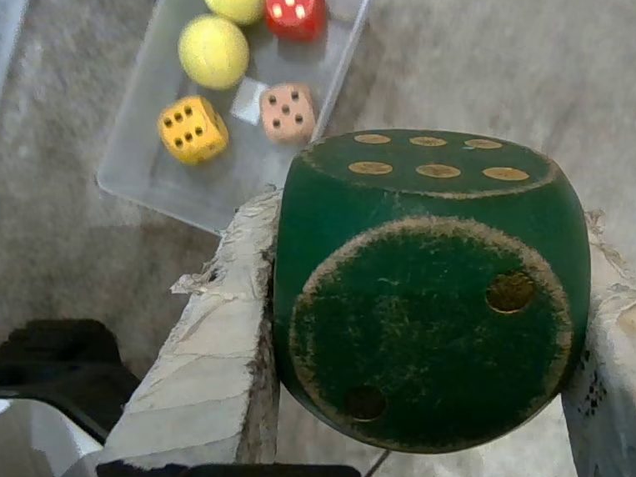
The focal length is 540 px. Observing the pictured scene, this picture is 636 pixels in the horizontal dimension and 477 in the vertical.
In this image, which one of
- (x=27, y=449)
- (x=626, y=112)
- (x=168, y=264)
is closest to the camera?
(x=27, y=449)

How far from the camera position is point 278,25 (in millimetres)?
512

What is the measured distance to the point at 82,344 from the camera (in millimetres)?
523

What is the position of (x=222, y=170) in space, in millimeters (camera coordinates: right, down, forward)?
(-99, -71, 575)

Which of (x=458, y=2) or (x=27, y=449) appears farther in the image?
(x=458, y=2)

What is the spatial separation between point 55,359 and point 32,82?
1.005 feet

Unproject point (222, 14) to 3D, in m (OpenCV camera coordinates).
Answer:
(-0.090, -0.213, 0.523)

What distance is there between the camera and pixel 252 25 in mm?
560

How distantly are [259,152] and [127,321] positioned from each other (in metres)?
0.232

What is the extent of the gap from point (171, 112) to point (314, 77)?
5.76 inches

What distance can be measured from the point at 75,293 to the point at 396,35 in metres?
0.439

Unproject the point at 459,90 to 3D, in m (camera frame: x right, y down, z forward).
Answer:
(0.144, -0.150, 0.536)

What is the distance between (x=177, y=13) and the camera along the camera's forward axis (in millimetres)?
529

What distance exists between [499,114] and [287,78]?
0.220 m

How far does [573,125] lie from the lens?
519 mm

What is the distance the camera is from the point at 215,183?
57.6cm

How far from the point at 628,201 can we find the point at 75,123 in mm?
583

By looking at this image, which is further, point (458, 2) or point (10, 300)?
point (10, 300)

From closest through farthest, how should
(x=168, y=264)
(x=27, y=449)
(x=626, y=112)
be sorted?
(x=27, y=449), (x=626, y=112), (x=168, y=264)

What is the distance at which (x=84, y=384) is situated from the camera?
1.202ft

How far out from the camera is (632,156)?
51.2cm

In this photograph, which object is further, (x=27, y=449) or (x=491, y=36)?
(x=491, y=36)

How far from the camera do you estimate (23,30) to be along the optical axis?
23.73 inches
